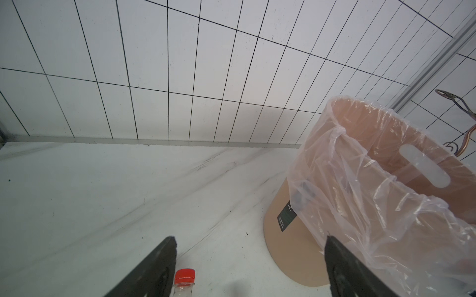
Question: What forward advance puts the fingertips level with the bottle?
Answer: Around 7 cm to go.

Question: Gripper vs the bottle in the camera picture: move up or move down to point straight at it?
Answer: Down, in the camera frame.

Question: Is the bottle right of the gripper or left of it?
Answer: Left, no doubt.

